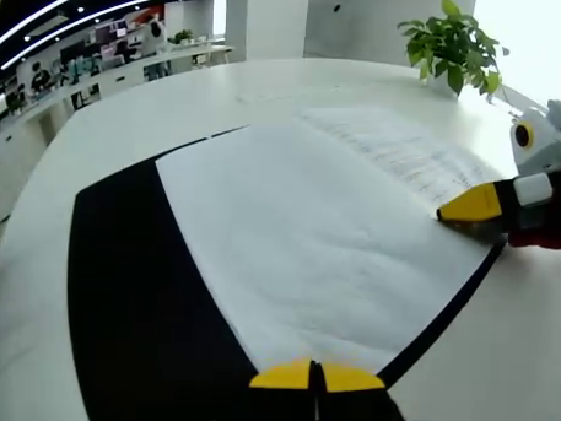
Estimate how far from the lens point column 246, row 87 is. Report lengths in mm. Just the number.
531

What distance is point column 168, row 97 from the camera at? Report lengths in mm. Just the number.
526

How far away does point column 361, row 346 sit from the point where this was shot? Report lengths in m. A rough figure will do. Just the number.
0.12

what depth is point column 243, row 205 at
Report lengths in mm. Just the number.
206

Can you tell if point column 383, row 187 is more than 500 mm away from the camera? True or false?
false

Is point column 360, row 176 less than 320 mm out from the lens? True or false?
true

